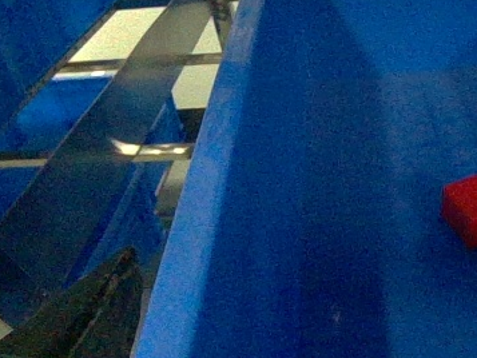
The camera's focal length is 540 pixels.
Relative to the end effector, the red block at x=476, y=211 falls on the right.
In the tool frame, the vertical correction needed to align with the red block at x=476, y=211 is 5.9 in down.
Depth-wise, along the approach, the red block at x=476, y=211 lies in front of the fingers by 8.7 in.
